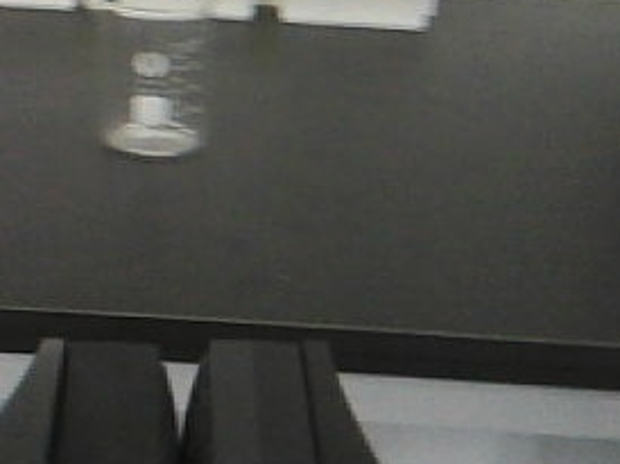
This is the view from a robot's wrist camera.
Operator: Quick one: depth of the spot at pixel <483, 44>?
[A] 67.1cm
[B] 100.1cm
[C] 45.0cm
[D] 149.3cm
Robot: [B]
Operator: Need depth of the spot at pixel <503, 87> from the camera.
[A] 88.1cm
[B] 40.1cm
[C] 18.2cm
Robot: [A]
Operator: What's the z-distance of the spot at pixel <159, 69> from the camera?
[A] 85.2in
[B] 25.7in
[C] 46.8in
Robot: [B]
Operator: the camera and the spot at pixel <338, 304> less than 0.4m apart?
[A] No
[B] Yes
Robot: [A]
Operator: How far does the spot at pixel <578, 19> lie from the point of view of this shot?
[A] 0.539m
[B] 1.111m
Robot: [B]
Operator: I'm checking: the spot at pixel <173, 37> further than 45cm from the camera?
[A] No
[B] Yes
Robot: [B]
